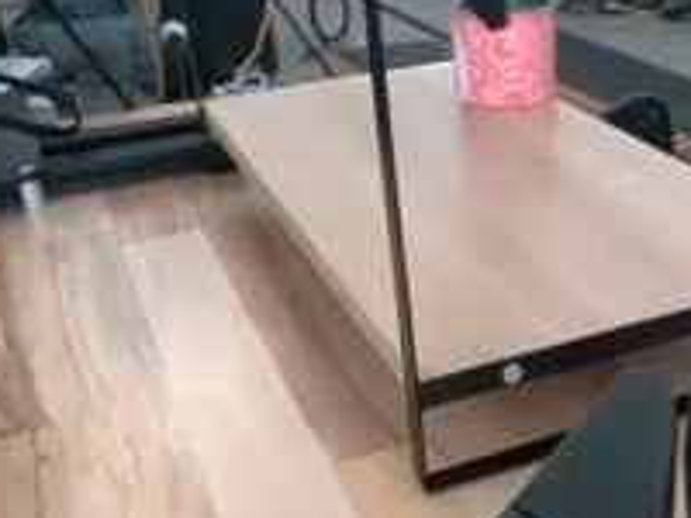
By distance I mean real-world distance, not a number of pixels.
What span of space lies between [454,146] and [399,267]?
26.0 cm

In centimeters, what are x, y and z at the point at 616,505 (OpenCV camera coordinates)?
(1.8, 1.6, 7.1)

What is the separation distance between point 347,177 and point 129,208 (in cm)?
17.6

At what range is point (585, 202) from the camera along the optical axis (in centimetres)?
52.4

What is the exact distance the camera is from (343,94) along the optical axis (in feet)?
2.424

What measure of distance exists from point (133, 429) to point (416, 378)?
0.139m

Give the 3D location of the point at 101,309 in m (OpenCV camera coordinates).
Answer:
(-0.116, 0.024, 0.588)

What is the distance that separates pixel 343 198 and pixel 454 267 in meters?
0.111

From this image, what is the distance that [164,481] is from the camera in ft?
1.441

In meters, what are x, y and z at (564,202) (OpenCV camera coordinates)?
(0.105, -0.027, 0.527)

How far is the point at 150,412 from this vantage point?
1.605 feet

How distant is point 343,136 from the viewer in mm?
655

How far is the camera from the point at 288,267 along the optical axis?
607 millimetres

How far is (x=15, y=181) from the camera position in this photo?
28.71 inches

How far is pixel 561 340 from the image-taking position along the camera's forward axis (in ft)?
1.328

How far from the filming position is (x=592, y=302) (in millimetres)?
430

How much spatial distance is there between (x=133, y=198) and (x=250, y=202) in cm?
7.7
